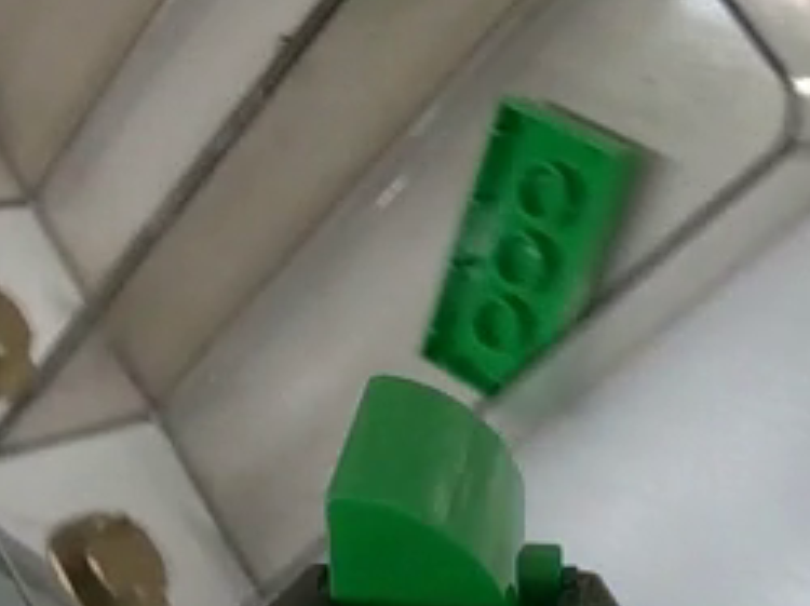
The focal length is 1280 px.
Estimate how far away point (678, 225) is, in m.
0.269
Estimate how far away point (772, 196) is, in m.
0.256
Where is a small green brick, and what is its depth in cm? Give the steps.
Pixel: (555, 179)
Edges: (481, 391), (576, 119)
Size in the image = √((576 − 481)² + (391 − 119)²) = 288 px
True size ≈ 6.5 cm
Distance from the camera = focal length × true size / size in the image = 1280 × 6.5 / 288 = 28.9 cm
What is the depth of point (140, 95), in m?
0.352
